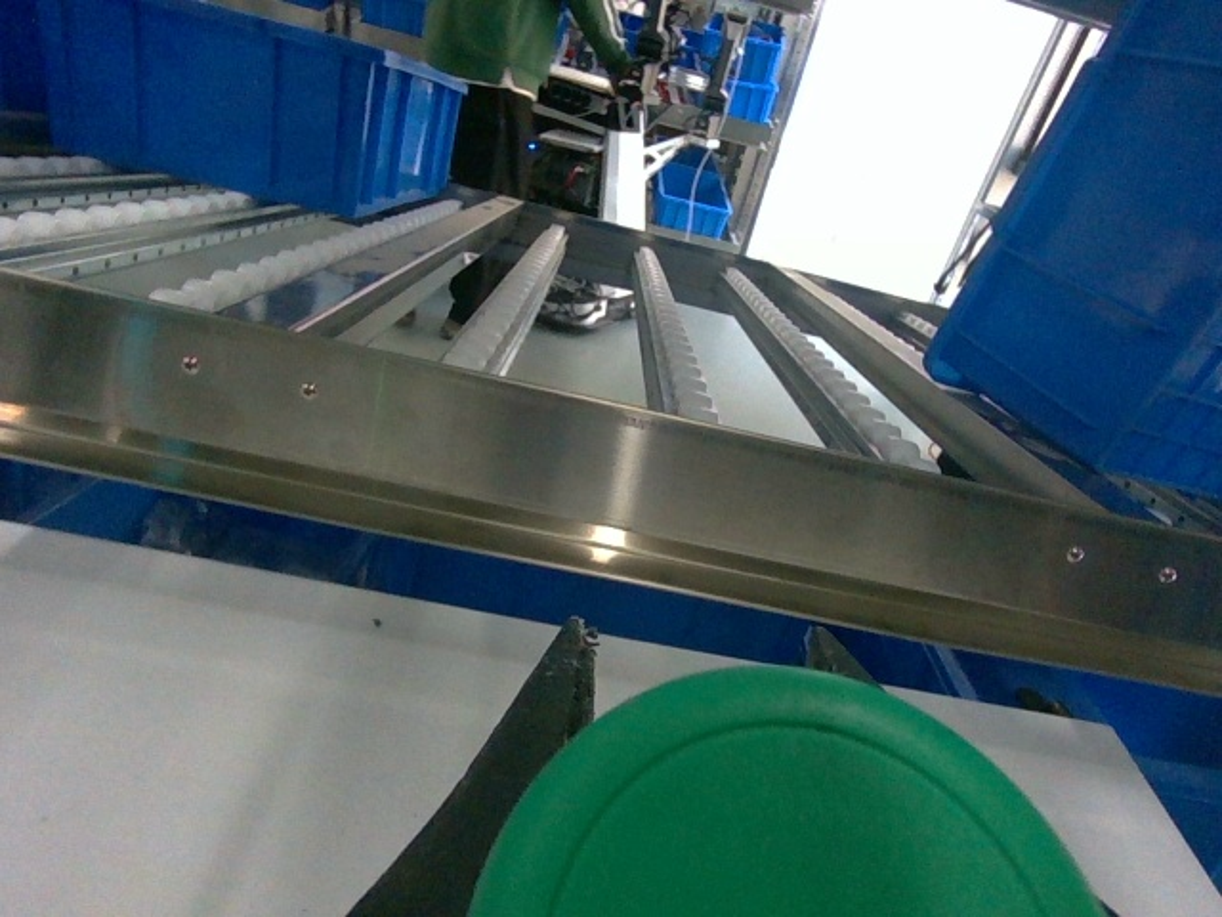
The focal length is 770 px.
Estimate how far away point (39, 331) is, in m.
0.355
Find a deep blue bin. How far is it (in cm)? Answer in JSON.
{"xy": [256, 106], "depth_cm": 78.0}
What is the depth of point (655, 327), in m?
0.750
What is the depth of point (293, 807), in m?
0.353
